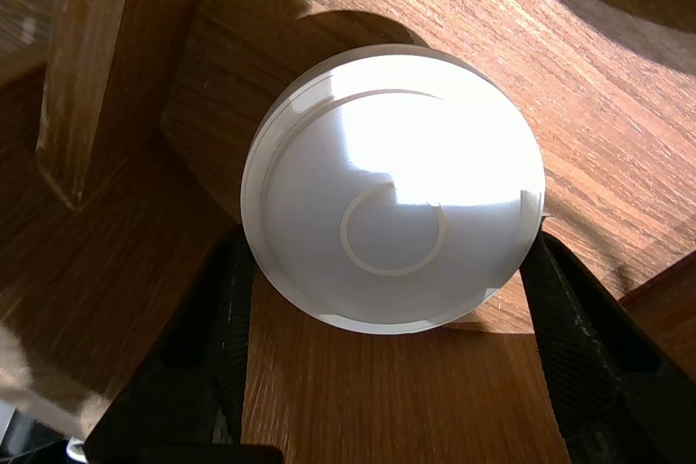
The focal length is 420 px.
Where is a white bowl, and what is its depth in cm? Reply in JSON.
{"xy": [395, 181], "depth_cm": 9.1}
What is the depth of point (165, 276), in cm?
15.0
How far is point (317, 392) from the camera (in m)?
0.18
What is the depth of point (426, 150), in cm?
8.7
